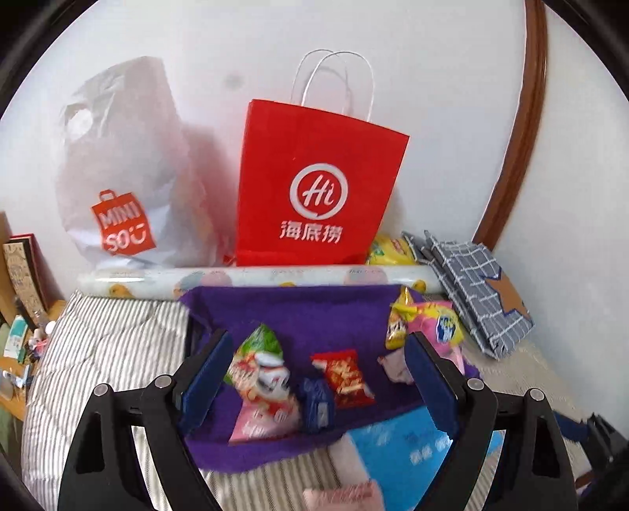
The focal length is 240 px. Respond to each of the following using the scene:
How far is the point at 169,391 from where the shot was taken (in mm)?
62

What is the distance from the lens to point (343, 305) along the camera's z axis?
1.189ft

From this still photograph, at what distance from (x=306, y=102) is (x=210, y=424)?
1.520 feet

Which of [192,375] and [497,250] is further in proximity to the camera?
[497,250]

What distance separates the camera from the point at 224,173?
0.371 meters

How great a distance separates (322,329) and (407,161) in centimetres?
38.6

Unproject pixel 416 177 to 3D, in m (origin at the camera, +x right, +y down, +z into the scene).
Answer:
(0.218, -0.202, 0.486)

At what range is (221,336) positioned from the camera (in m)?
0.100

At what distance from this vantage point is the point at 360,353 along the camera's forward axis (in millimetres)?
296

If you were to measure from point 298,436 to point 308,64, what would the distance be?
496 mm

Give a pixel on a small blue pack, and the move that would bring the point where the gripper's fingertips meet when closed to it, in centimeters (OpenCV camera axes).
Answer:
[317, 405], offset (-0.2, 8.8, 6.0)

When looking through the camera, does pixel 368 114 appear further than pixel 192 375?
Yes

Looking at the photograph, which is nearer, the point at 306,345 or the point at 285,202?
the point at 306,345

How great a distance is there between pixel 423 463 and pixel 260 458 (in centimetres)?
13.2

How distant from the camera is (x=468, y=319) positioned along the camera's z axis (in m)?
0.367

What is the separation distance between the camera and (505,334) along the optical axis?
0.341 m

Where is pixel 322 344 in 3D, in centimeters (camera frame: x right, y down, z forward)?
(0.5, 9.8, 29.7)

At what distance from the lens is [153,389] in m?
0.060

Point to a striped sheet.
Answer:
(102,346)
